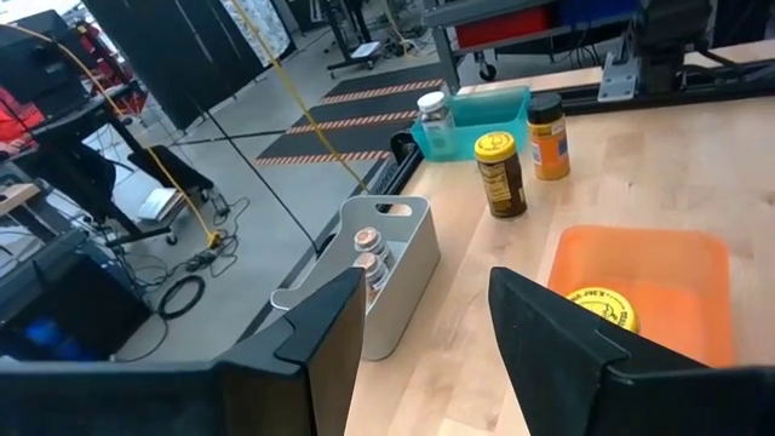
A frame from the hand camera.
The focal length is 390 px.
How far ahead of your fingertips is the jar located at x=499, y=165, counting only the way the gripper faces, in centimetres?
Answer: 37.1
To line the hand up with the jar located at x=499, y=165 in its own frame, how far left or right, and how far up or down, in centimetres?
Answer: right by 11.9 and down by 4.2
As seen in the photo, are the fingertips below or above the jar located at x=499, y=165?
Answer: below
